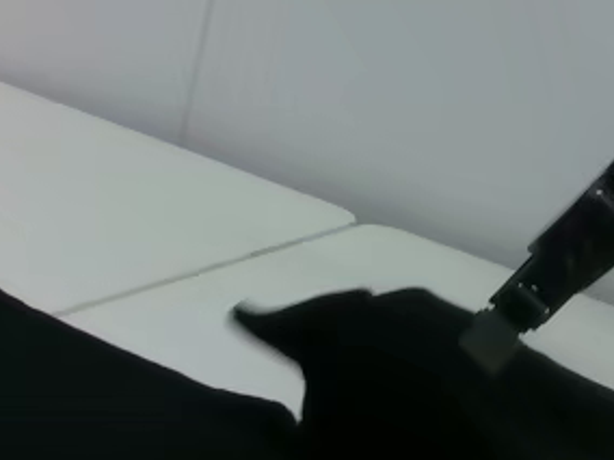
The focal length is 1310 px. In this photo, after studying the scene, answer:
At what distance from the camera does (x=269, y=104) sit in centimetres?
96.0

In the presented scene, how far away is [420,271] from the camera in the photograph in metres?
0.84

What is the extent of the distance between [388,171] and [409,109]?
0.156 feet

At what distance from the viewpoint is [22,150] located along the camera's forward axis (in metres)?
0.87

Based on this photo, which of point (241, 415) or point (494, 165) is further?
point (494, 165)

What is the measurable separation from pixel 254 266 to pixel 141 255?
6.9 centimetres

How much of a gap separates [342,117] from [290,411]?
0.39 metres

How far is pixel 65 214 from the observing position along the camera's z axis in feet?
2.52

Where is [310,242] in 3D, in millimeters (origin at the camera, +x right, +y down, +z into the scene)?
(2, 8, 841)

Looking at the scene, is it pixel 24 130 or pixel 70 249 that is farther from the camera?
pixel 24 130

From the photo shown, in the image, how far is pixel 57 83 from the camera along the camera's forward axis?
3.378 feet

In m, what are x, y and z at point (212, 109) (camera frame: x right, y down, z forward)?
(-0.070, -0.091, 0.980)

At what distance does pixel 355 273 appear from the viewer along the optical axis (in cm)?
80.3

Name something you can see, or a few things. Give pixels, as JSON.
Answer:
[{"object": "small peak", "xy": [355, 335]}]

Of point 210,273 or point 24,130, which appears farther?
point 24,130

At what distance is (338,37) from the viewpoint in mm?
930

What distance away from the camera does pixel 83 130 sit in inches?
37.71

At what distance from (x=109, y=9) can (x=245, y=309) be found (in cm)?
39.2
